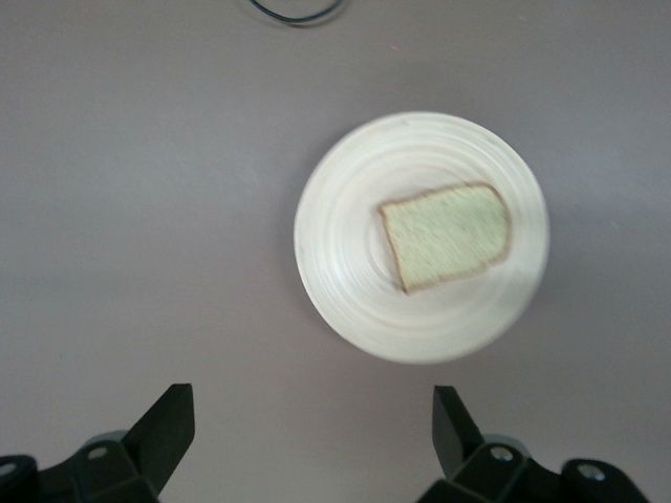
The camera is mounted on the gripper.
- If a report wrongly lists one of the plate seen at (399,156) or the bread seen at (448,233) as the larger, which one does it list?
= the bread
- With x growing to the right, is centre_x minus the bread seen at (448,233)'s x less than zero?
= yes
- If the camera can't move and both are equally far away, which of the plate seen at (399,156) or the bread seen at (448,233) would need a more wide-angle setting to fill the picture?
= the plate
